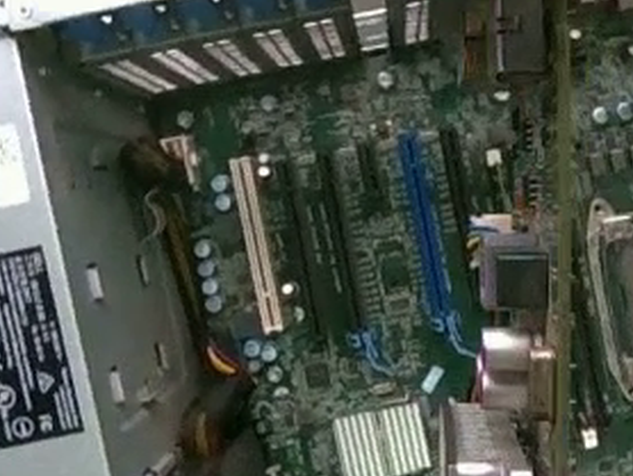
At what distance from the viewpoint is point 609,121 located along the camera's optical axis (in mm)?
431

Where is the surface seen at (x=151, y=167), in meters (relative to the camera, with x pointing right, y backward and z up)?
(-0.067, -0.385, 0.029)

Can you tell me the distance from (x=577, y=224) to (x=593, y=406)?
0.092m

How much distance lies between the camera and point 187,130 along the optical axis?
454mm

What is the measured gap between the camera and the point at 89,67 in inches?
14.05

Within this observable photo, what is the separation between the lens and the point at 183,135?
17.87 inches

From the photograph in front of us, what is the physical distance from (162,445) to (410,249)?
5.95 inches

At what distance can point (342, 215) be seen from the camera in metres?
0.446

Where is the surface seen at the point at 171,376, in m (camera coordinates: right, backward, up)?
(-0.063, -0.407, -0.061)

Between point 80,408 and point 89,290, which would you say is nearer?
point 80,408

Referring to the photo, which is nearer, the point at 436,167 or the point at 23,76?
the point at 23,76

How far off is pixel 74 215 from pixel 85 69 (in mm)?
64

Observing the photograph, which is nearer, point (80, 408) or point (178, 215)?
point (80, 408)

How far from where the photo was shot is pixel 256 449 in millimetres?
422

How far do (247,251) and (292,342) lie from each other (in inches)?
2.03

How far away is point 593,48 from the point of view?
0.432 meters

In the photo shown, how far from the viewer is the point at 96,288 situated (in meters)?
0.335
